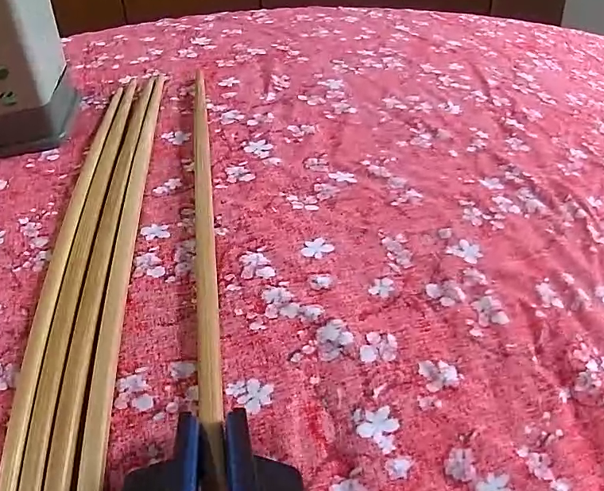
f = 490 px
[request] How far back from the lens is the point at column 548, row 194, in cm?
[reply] The camera is 19.5 centimetres from the point at column 548, row 194.
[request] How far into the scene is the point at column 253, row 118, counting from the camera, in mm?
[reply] 226 millimetres from the camera.
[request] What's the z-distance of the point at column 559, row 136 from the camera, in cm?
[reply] 24.0 centimetres.
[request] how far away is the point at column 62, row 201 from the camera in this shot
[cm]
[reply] That's 18.1 centimetres.
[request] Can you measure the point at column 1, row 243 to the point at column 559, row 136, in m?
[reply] roughly 0.275 metres
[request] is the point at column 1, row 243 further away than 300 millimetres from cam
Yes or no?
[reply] no
